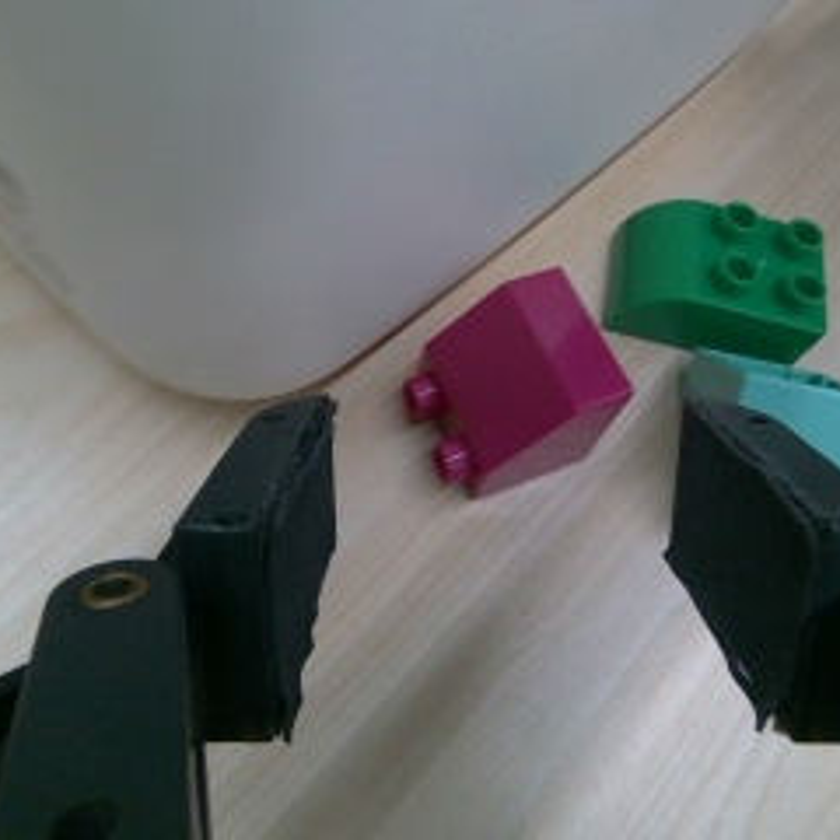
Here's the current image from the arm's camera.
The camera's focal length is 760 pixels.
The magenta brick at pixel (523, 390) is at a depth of 5.7 inches.
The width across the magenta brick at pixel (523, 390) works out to 1.4 inches.
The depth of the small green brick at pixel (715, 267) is 6.8 inches.
